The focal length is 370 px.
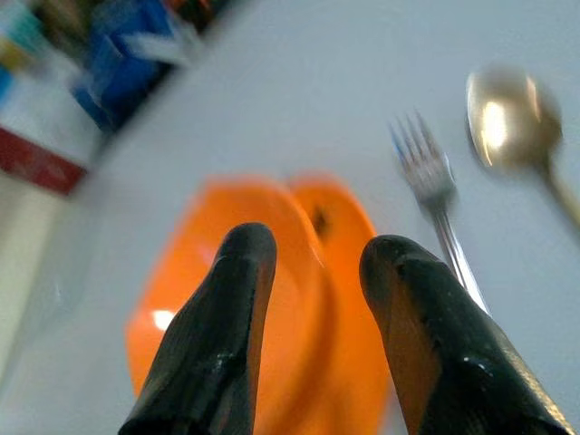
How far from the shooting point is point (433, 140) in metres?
0.24

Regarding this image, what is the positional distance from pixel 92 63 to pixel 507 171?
0.91 m

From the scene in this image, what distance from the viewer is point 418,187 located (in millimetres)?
237

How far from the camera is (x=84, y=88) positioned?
2.794 feet

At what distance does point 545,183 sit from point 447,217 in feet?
0.17

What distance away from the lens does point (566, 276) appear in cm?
16.8

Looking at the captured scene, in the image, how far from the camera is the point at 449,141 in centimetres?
23.5

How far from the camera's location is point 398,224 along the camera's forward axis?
23.7cm

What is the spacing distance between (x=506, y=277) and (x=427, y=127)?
0.11 m

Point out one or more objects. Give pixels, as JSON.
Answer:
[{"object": "bowl", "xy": [294, 281]}]

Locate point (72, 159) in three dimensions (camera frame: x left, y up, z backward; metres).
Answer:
(0.535, 0.130, -0.913)

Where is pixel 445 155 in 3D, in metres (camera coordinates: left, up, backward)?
(-0.099, 0.036, -0.233)

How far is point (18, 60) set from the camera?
90.5cm

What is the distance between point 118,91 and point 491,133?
0.85 meters

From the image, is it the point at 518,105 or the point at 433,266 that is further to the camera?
the point at 518,105

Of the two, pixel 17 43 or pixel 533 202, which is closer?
pixel 533 202

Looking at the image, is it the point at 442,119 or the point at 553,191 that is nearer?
the point at 553,191

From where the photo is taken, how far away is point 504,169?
0.682 feet
